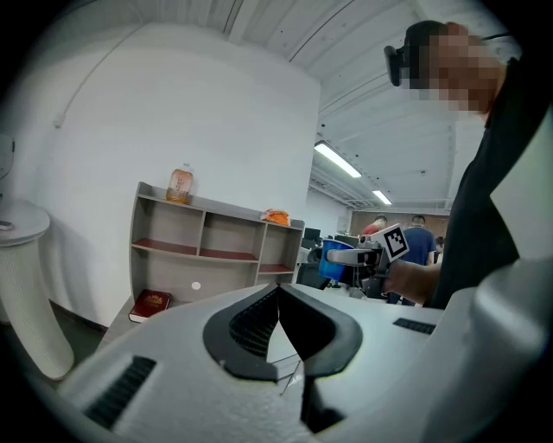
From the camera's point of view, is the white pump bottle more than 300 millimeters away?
no white pump bottle visible
